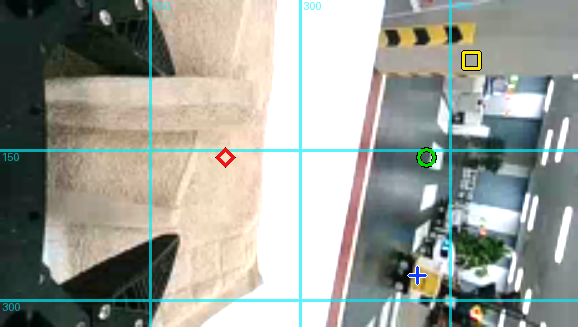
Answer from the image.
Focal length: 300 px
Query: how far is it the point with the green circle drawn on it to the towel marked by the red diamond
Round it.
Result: approx. 6.2 m
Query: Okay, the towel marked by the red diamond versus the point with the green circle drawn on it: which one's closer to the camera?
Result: the towel marked by the red diamond
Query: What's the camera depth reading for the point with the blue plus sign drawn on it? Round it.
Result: approx. 4.8 m
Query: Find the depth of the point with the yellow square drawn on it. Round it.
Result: approx. 2.1 m
